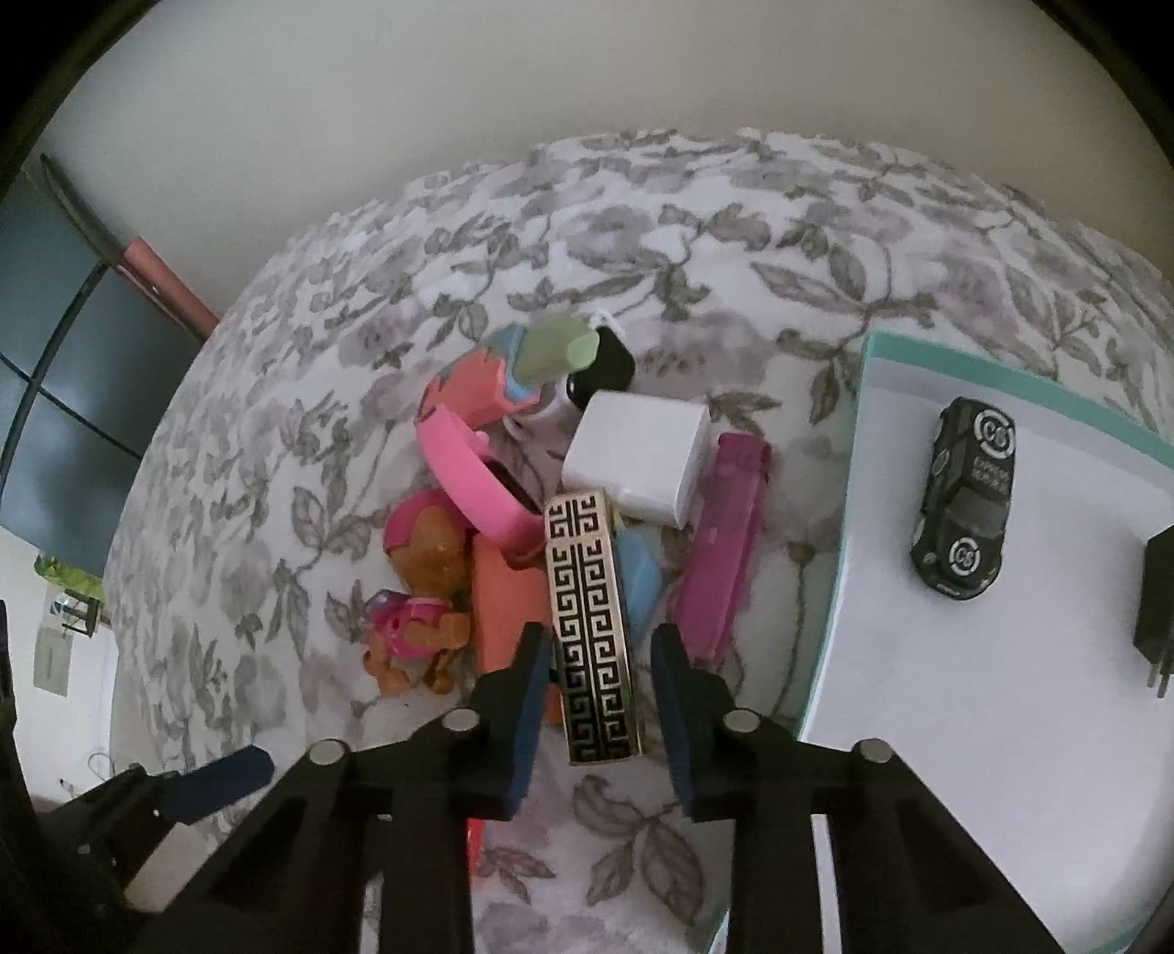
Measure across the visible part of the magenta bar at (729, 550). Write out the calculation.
Actual size ~ 2.0 cm
Edge pixels: (691, 541), (750, 555)
Apparent size = sqrt((750 - 691)**2 + (555 - 541)**2) = 61 px
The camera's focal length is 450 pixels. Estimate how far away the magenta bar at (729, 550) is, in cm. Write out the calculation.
Depth = focal length * actual size / apparent size = 450 * 2.0 / 61 = 14.8 cm
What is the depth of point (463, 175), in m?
0.369
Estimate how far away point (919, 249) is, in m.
0.171
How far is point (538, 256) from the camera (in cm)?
24.9
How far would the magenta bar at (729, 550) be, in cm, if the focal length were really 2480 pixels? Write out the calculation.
Depth = focal length * actual size / apparent size = 2480 * 2.0 / 61 = 81.3 cm
